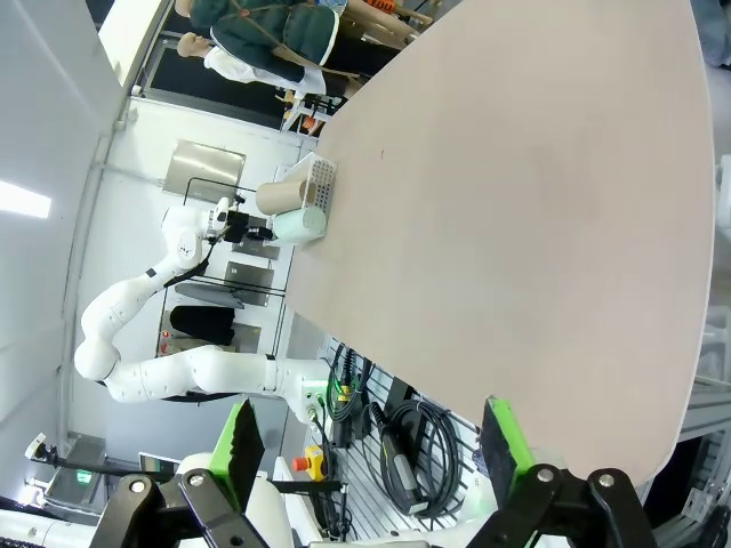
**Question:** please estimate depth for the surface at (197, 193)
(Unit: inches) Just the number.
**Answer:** 155.3

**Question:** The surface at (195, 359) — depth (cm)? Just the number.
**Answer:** 99.3

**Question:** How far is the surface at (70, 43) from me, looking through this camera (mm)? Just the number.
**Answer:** 1911

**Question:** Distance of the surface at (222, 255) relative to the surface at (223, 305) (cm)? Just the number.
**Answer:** 52.2

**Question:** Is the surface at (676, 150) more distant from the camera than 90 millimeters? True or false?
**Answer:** True.

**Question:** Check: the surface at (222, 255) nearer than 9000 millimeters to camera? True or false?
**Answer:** True.

